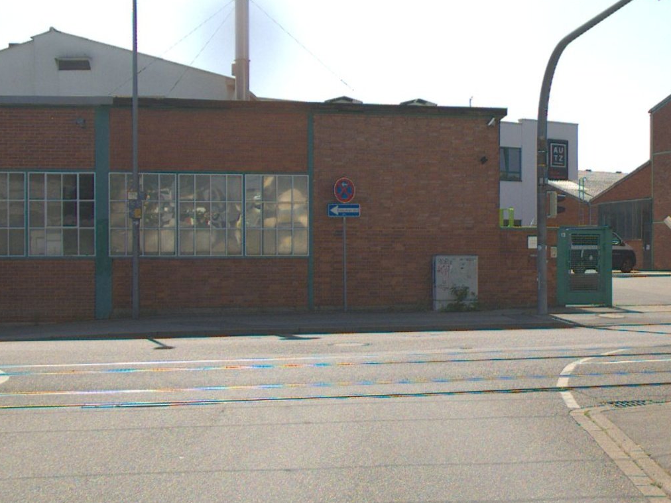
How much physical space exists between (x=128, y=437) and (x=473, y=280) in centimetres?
1983

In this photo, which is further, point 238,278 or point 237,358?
point 238,278

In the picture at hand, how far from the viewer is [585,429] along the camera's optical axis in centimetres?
858

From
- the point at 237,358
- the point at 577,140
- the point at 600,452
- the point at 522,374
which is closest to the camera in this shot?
the point at 600,452

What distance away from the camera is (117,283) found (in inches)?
1053

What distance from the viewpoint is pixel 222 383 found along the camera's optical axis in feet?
38.9

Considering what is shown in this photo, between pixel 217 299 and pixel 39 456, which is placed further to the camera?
pixel 217 299

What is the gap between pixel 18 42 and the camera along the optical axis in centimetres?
4350

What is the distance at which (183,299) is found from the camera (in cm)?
2697

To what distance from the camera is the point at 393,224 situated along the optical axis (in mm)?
27681

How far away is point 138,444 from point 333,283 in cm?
1940

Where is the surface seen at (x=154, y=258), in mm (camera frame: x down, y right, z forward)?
(176, -4409, 26850)

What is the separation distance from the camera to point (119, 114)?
2672 cm

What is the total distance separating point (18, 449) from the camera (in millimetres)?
8032

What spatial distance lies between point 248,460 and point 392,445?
1.17m

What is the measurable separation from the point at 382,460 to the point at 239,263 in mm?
19802

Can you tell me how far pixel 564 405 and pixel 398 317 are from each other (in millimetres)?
14750

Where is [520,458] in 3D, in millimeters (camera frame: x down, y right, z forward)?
(1386, 1293, 7410)

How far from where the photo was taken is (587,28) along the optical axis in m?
23.8

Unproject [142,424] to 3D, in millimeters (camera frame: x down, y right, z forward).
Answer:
(1364, -1582, 9024)

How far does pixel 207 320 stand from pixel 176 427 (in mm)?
15396

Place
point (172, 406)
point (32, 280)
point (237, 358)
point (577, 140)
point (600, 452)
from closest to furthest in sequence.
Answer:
1. point (600, 452)
2. point (172, 406)
3. point (237, 358)
4. point (32, 280)
5. point (577, 140)
